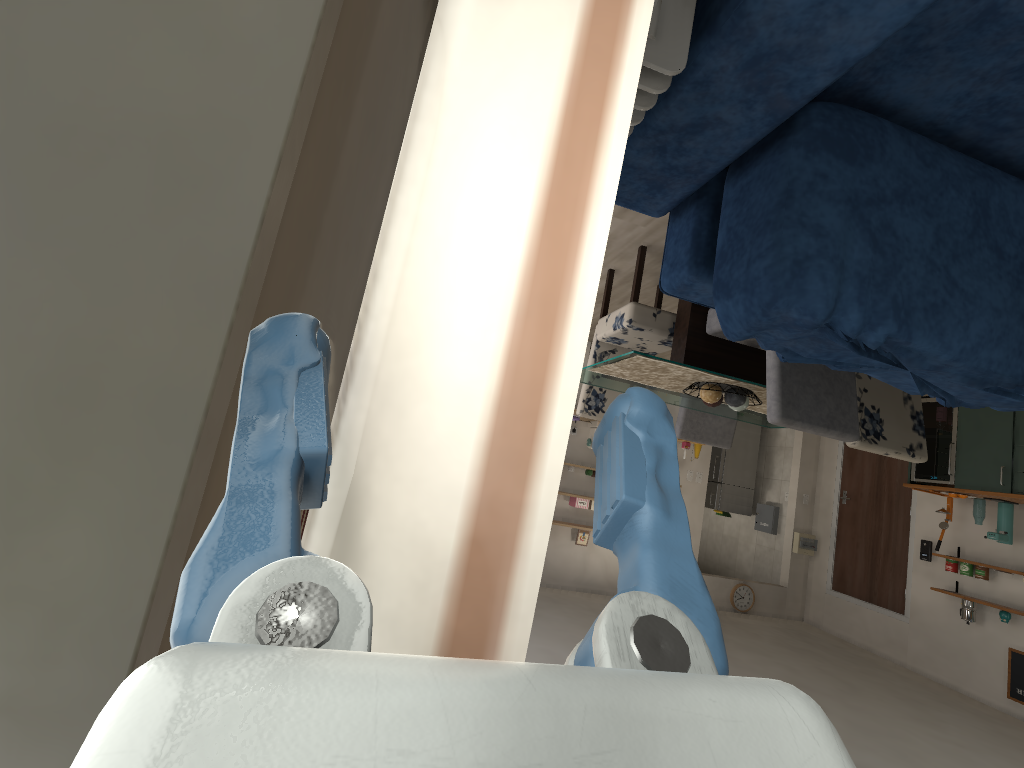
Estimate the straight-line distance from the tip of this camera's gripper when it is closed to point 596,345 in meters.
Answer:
2.886

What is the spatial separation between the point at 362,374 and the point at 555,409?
1.92 inches

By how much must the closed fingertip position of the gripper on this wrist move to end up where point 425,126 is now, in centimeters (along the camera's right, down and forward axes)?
(-1.4, -7.1, 0.7)

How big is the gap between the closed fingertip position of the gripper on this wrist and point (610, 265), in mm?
3019

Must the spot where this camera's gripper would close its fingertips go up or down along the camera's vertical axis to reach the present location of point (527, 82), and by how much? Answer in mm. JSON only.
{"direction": "up", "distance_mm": 80}

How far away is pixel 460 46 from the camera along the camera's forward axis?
0.426 feet

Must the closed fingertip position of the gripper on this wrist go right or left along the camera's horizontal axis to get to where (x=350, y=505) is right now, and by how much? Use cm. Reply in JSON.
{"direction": "left", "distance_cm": 2.8}

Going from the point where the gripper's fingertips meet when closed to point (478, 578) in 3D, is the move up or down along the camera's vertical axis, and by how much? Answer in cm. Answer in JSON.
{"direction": "down", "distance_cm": 4.2}

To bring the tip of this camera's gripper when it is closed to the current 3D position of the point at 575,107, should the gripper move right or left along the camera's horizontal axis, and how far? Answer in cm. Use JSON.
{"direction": "right", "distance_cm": 2.6}

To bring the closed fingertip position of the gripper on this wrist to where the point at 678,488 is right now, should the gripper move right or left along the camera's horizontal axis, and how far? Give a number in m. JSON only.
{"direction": "right", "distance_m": 0.046}

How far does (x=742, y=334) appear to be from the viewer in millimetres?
984

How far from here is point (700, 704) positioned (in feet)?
0.161

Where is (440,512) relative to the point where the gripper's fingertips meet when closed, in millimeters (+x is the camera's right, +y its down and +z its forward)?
(-6, 28, -15)

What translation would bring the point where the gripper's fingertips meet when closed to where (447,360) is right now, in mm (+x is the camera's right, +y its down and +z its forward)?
(-6, -6, -9)

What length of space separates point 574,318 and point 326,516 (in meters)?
0.076

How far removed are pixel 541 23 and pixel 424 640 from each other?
0.513 ft

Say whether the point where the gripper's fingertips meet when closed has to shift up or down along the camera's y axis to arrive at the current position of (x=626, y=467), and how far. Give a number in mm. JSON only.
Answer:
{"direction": "down", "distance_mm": 17}

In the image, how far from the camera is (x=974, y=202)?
957mm

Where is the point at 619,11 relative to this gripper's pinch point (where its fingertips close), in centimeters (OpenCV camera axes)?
(3.9, -10.2, 0.7)

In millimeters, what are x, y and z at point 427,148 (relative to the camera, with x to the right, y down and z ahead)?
(-23, -63, 127)
